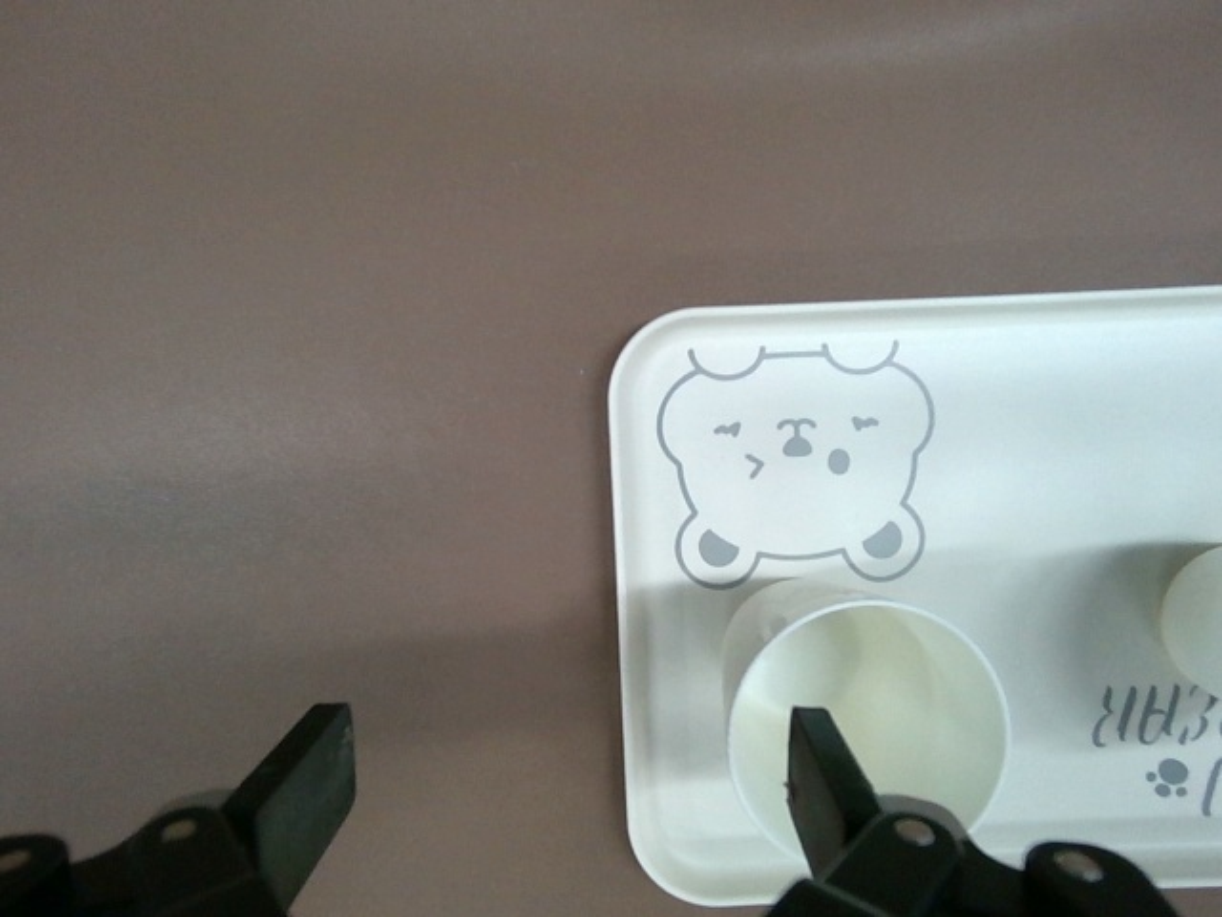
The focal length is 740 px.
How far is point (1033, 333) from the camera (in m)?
0.28
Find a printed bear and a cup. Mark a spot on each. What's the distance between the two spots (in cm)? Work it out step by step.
Printed bear: pixel (795, 447), depth ≈ 27.9 cm
Cup: pixel (1190, 616), depth ≈ 26.4 cm
Offset across the image ≈ 15.2 cm
Depth offset = 27.9 - 26.4 = 1.5 cm
Distance = √(offset across the image² + depth offset²) = √(15.2² + 1.5²) = 15.3 cm
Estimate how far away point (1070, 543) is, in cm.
27.9
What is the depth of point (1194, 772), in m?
0.28
